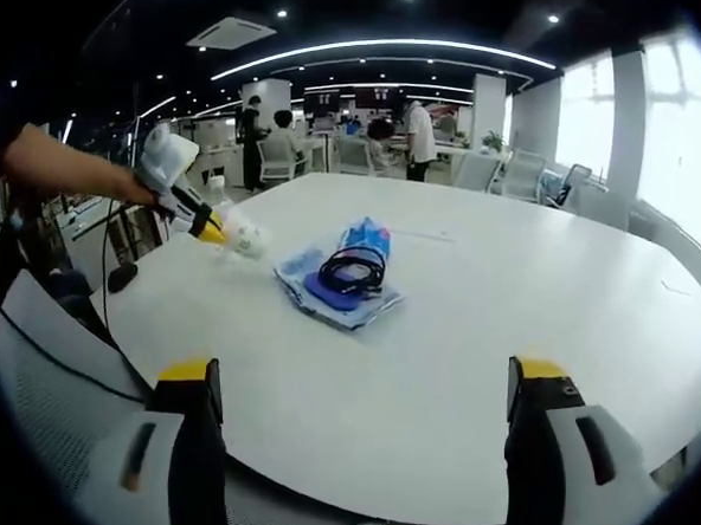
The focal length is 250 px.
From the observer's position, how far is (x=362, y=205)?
0.79m

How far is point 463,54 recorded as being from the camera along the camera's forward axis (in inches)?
127.91

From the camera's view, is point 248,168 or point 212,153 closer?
point 248,168

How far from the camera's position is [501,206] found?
83.5 centimetres

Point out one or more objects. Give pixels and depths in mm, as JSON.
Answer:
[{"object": "white meeting table", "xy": [476, 330], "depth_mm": 320}]

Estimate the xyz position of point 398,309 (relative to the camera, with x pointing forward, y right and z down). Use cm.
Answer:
(37.0, 7.2, 7.1)

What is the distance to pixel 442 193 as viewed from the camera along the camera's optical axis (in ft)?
3.09

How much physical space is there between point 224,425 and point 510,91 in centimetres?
695.2

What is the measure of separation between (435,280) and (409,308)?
93mm

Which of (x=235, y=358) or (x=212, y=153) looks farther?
(x=212, y=153)

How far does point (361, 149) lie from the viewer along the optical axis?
2272mm

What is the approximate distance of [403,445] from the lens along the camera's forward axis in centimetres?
19.1

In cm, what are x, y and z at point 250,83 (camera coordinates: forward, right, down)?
(484.3, -265.5, -457.7)

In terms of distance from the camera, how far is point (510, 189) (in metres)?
1.98

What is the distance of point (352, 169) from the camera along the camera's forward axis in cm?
244.0

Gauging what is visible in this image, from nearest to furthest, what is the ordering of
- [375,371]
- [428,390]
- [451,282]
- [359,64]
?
[428,390] < [375,371] < [451,282] < [359,64]

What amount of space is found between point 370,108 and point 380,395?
3481 millimetres

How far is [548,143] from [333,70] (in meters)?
5.13
